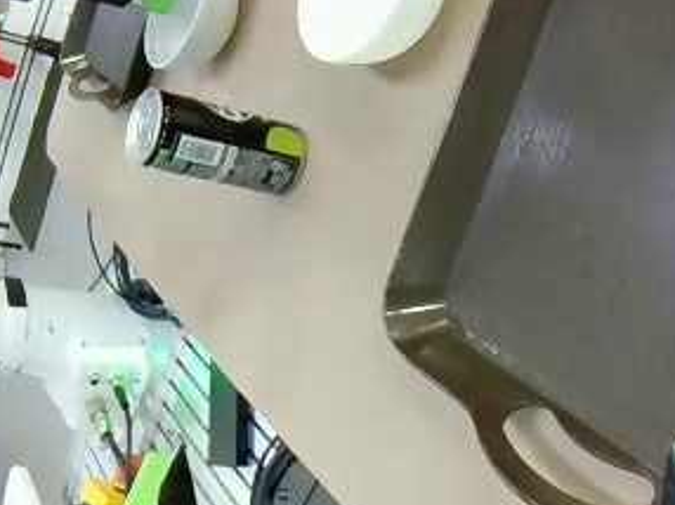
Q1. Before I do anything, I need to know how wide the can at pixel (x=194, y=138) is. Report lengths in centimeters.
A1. 4.7 cm.

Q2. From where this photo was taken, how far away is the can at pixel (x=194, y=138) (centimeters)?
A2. 53.2 cm.

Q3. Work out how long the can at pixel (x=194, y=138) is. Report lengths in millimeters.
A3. 121 mm.

